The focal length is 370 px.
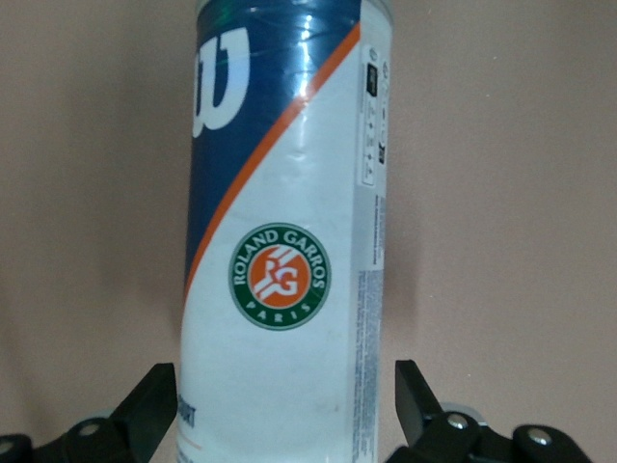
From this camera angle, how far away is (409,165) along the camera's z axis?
197mm

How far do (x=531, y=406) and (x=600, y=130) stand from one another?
0.156 m

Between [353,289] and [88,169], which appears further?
[88,169]

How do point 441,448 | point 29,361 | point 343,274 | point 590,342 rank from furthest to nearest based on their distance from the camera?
point 590,342, point 29,361, point 343,274, point 441,448

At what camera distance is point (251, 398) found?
0.110m

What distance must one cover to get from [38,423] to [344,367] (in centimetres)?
16.1

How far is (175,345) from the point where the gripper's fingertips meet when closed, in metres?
0.060

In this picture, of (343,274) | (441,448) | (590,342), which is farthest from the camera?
(590,342)

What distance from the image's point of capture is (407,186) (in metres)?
0.196

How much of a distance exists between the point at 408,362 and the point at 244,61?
0.400 ft

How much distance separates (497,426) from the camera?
19.5 centimetres

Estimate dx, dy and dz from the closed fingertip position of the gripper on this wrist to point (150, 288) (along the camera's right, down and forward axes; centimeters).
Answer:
(-6.8, -3.2, 2.0)

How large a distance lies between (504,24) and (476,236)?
11.8cm

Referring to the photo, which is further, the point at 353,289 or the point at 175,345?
the point at 175,345

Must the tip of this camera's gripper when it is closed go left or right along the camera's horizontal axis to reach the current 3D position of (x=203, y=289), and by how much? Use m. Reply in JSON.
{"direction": "left", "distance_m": 0.023}

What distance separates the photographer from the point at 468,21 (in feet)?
0.663

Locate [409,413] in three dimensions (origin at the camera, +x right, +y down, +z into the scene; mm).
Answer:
(34, 63, 129)

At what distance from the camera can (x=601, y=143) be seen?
205 mm

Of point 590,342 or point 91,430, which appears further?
point 590,342

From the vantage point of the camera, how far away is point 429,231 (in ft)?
0.645

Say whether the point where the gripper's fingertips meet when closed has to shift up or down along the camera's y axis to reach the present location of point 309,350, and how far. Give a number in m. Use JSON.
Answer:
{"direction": "up", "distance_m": 0.025}

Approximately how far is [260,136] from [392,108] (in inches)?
4.37

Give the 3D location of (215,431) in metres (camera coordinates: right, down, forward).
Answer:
(-0.029, 0.061, 0.113)

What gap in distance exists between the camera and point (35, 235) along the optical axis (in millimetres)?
179

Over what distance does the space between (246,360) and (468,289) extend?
0.134 metres

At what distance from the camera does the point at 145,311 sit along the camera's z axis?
7.09 inches

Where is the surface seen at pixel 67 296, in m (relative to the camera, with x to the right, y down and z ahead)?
(-0.117, 0.031, 0.178)
